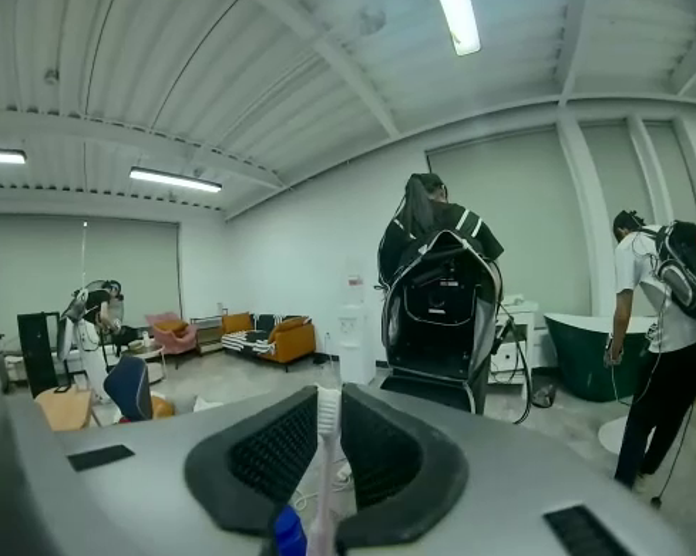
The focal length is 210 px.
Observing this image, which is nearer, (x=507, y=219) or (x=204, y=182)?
(x=507, y=219)

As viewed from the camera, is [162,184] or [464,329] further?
[162,184]

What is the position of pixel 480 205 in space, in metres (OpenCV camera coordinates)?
(1.444, -0.785, 2.101)

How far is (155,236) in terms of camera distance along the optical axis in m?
3.16

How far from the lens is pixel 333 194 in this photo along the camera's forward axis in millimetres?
2927

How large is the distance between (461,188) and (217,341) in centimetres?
454.8

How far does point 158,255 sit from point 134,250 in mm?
463

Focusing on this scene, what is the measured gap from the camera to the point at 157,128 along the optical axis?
1.50 m

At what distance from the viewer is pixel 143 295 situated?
2896 mm

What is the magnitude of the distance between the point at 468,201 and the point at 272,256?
301.7 centimetres

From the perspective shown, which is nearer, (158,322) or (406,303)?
(406,303)

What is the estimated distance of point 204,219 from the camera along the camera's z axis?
3.88 metres

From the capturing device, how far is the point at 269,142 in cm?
232.5

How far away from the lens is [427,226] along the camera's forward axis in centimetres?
72.0

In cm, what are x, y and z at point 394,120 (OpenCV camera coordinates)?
(56.4, -181.8, 215.0)

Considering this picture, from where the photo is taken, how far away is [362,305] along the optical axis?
2242 mm

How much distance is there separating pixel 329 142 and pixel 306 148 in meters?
0.31
